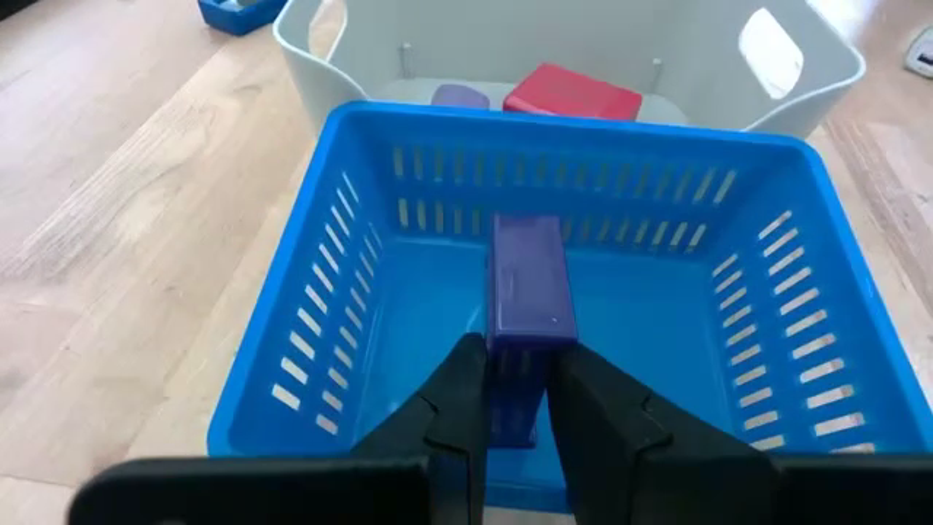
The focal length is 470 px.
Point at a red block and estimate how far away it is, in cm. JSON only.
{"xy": [559, 92], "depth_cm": 22.9}
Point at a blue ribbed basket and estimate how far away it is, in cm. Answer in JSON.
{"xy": [731, 308], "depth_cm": 16.7}
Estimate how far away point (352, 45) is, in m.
0.227
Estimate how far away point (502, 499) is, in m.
0.134
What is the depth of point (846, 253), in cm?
12.2
